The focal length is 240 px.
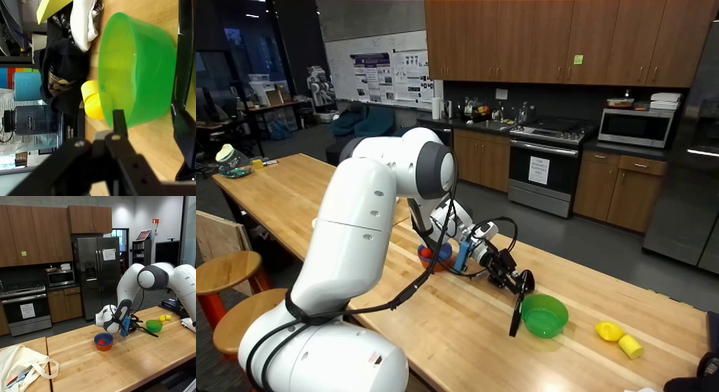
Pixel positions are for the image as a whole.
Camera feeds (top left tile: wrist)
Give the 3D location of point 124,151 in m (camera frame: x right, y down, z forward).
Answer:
(0.012, 0.025, 0.110)

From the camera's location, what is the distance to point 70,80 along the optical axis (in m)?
0.551

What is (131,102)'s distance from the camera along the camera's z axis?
0.284 m

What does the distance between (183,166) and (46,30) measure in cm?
73.4

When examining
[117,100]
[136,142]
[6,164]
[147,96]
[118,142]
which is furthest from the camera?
[6,164]

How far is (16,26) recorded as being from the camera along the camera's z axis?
2.600ft

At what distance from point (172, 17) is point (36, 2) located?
0.678 metres

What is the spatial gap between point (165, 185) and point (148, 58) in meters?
0.122

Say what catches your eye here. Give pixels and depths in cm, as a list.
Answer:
- green bowl (155,67): 19.7 cm
- black utensil (185,48): 19.7 cm

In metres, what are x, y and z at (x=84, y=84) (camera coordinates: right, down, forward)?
(-0.023, -0.025, 0.436)

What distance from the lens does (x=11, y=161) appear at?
14.871 ft

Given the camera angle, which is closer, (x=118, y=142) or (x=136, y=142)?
(x=118, y=142)

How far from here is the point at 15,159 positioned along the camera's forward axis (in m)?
4.536

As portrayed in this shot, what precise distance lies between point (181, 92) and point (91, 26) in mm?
289

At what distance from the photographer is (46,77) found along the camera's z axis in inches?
22.05

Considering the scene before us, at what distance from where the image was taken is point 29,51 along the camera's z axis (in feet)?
3.846

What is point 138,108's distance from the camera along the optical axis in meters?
0.202

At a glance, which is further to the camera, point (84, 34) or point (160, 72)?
point (84, 34)
